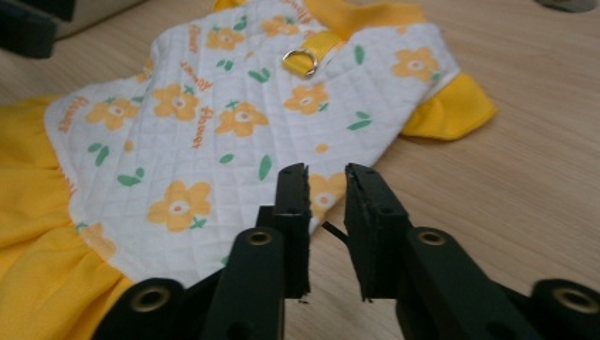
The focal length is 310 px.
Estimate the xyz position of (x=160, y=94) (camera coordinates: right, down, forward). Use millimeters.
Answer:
(-88, -48, 193)

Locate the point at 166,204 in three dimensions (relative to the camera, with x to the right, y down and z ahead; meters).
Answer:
(-0.065, 0.017, 0.150)

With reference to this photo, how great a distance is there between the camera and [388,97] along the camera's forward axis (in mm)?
180

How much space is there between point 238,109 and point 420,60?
0.386ft

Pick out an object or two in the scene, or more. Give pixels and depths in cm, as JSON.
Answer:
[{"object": "dress", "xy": [212, 121], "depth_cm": 18.2}]

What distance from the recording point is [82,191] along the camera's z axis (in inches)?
6.32

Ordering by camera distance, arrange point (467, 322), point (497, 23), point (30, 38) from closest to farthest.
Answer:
point (467, 322) < point (30, 38) < point (497, 23)

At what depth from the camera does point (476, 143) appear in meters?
0.177

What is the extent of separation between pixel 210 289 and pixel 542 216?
0.159 m

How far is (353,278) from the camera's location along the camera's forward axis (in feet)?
0.443

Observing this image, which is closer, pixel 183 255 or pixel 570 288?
pixel 570 288

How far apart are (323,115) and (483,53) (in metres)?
0.142

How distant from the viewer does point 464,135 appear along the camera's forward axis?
18.1cm

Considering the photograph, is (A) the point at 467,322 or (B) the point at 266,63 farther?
(B) the point at 266,63

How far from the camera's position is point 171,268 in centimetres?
13.3

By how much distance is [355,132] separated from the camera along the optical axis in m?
0.172

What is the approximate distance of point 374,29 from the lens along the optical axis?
0.703 feet

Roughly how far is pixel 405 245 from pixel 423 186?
0.326 ft
